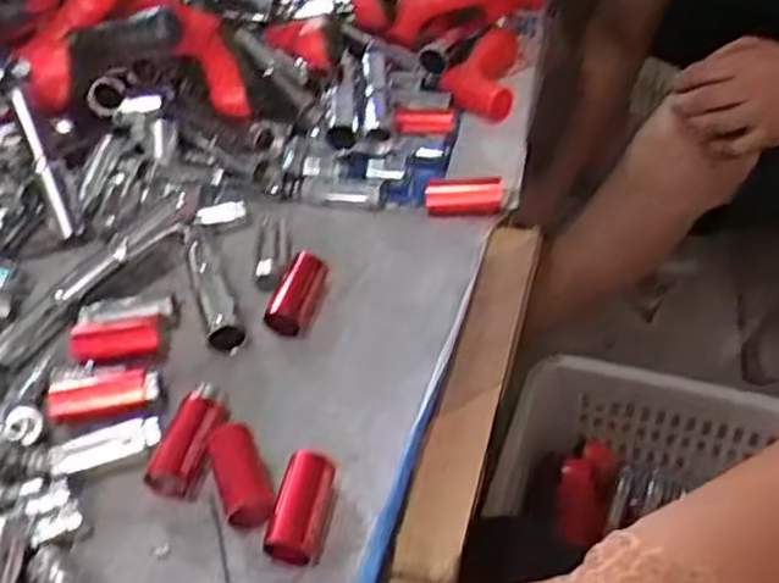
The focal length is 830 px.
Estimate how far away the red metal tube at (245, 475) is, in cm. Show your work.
Edge pixels: (226, 422), (258, 526)
Actual size ≈ 6.7 cm
Size in pixels = √((258 - 226)² + (526 - 422)²) = 109 px
Distance from the camera = focal length × actual size / size in pixels = 830 × 6.7 / 109 = 51.0 cm
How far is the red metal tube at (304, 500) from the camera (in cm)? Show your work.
Edge pixels: (319, 452), (286, 563)
Actual size ≈ 6.8 cm
Size in pixels = √((319 - 286)² + (563 - 452)²) = 116 px
Distance from the camera = focal length × actual size / size in pixels = 830 × 6.8 / 116 = 48.7 cm
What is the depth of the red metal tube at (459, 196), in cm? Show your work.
Edge pixels: (423, 199), (505, 195)
Actual size ≈ 6.7 cm
Size in pixels = √((505 - 423)² + (199 - 195)²) = 82 px
Distance from the camera = focal length × actual size / size in pixels = 830 × 6.7 / 82 = 67.8 cm
